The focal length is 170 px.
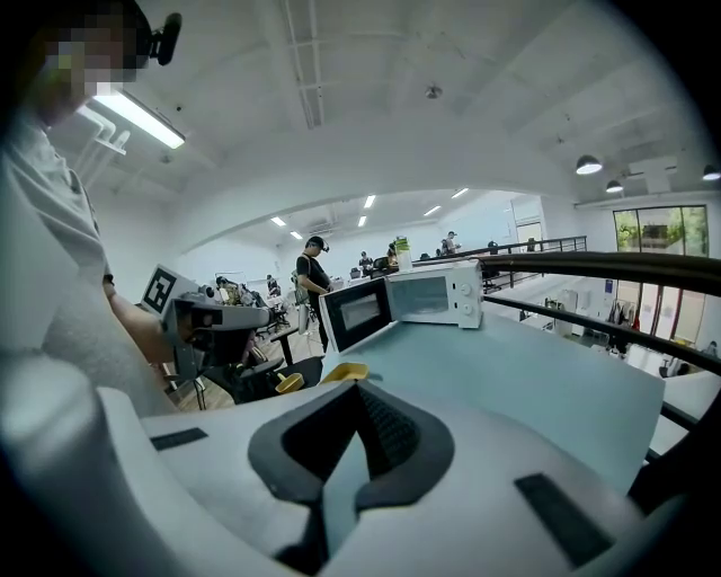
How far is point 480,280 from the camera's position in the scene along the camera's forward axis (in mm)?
598

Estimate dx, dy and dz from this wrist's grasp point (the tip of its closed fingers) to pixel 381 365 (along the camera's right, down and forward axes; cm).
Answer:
(7.4, 18.8, 42.7)

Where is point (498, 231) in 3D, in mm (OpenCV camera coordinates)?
(4072, -1814, 4071)

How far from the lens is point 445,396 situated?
1.117 feet

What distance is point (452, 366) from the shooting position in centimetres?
43.5

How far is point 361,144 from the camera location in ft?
6.672

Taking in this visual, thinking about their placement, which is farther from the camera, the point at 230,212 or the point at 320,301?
the point at 230,212

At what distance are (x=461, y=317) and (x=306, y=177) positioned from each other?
8.354ft

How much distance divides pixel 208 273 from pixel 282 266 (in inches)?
117.55

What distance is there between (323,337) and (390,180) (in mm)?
2455

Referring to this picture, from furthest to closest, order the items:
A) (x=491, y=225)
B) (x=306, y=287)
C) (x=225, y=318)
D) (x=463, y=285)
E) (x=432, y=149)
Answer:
1. (x=491, y=225)
2. (x=432, y=149)
3. (x=306, y=287)
4. (x=463, y=285)
5. (x=225, y=318)

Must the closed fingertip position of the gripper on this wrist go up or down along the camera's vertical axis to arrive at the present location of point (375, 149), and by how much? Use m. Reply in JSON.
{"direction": "up", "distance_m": 2.181}

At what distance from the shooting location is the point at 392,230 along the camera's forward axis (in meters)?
5.701

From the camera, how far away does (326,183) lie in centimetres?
213.1

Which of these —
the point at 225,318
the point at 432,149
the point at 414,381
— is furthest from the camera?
the point at 432,149

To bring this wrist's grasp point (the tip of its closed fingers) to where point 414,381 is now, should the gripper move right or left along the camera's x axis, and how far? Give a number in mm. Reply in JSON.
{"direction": "right", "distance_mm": 151}

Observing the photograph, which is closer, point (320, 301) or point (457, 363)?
point (457, 363)

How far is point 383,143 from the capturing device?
2.059 m

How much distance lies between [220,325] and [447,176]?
10.951 ft

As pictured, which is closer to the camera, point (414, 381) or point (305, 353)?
point (414, 381)

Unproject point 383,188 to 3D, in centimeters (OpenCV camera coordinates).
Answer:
(33.0, -153.1, 226.0)

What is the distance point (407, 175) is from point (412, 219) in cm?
371.1

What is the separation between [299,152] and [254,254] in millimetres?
3777

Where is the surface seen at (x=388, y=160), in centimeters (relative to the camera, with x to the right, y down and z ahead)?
(40.2, -197.1, 214.3)

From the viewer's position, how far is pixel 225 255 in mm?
3420

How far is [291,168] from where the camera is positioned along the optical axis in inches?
79.30

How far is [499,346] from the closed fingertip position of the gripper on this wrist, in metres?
0.583
